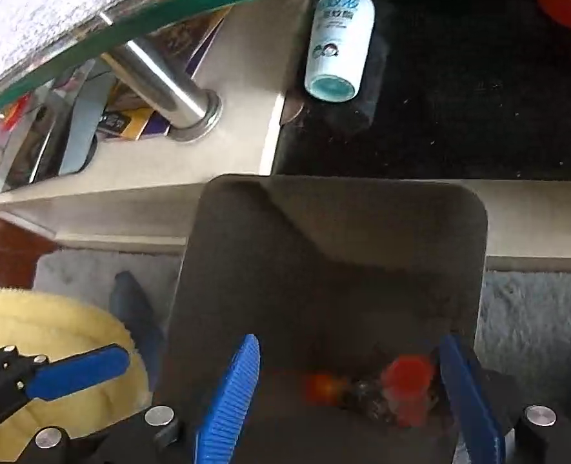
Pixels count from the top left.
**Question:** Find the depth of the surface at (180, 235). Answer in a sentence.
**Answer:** It's about 49 centimeters away.

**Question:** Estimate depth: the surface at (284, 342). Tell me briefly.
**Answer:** Looks like 22 centimeters.

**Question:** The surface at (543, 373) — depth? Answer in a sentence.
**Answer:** It's 32 centimeters away.

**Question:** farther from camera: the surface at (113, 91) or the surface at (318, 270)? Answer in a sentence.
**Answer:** My answer is the surface at (113, 91).

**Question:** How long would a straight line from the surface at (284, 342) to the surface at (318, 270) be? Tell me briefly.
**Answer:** 5 centimeters or so.

